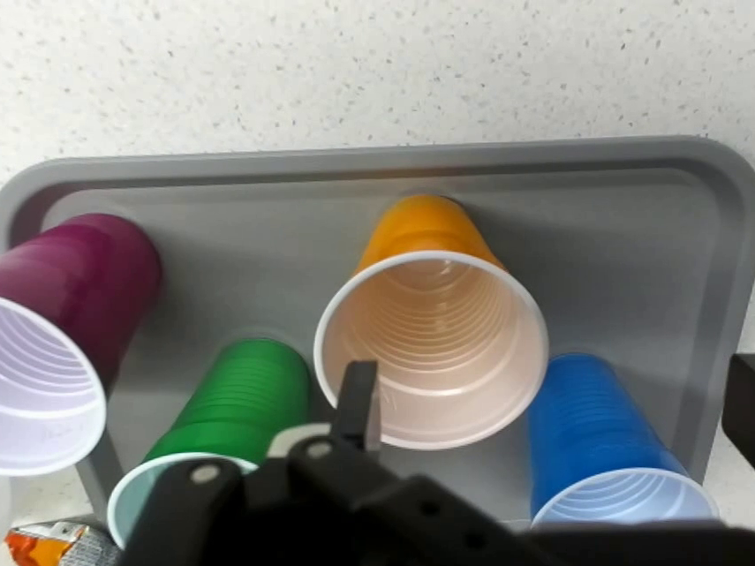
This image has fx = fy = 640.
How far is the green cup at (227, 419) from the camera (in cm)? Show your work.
Physical size: about 13.8 cm
Edge pixels: (109, 527), (299, 354)
Size in pixels = sqrt((299 - 109)^2 + (527 - 354)^2) = 257 px
Distance = focal length * physical size / size in pixels = 640 * 13.8 / 257 = 34.4 cm
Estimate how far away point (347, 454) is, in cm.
11.1
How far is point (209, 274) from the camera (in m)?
0.37
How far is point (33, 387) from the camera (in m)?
0.31
